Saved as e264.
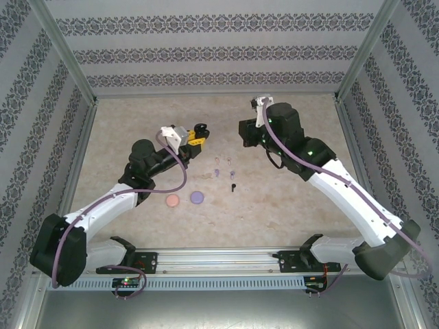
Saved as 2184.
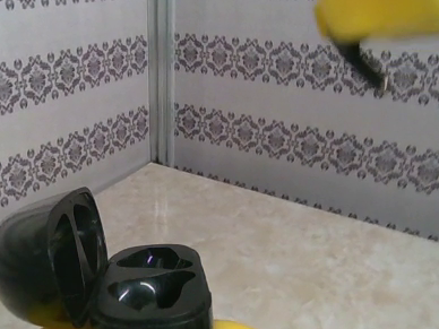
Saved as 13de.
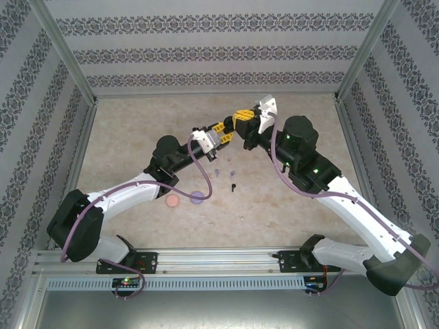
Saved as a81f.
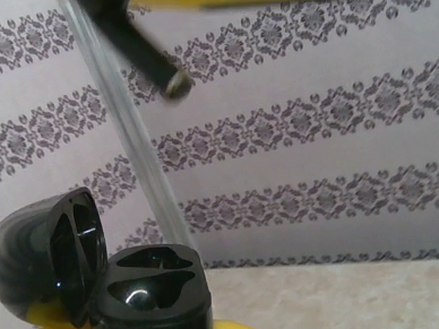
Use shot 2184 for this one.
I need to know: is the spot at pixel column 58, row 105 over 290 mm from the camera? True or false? true
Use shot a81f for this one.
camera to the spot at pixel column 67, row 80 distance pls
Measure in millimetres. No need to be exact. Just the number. 713
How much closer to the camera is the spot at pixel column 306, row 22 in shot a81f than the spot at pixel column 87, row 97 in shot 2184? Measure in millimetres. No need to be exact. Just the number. 102
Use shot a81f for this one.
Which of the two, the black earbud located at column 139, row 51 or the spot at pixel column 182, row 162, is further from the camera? spot at pixel column 182, row 162
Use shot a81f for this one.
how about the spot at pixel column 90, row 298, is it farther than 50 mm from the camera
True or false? true
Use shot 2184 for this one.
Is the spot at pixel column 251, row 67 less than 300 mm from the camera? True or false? false
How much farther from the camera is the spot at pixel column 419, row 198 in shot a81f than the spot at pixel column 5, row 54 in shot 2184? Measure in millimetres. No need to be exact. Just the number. 93
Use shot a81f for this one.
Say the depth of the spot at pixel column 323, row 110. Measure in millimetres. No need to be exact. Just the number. 660
